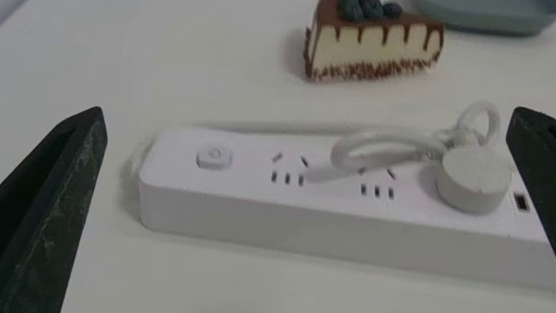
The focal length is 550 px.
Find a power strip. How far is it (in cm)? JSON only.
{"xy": [237, 186], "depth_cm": 25.4}
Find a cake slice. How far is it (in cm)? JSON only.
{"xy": [365, 45], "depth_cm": 37.8}
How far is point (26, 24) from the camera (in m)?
0.443
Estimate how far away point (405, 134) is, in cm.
26.2
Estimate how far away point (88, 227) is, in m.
0.273
